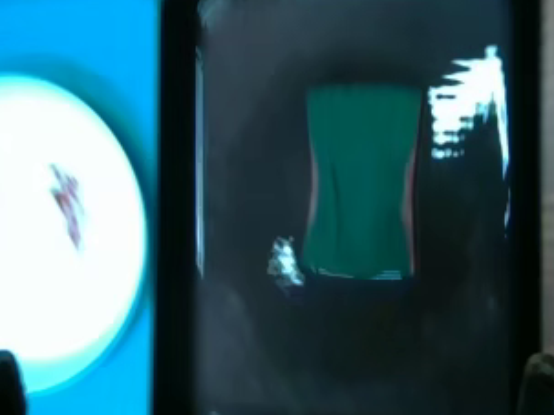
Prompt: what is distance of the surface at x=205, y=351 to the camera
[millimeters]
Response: It's roughly 341 mm from the lens.

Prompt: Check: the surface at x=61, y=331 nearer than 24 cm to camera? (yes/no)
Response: no

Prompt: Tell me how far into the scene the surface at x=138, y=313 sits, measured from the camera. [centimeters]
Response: Depth: 34.8 cm.

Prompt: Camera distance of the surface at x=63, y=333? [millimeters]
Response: The camera is 357 mm from the surface at x=63, y=333.

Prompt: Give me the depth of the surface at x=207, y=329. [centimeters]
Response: 34.0 cm or so.

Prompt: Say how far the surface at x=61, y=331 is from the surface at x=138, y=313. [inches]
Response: Estimated: 2.0 in.

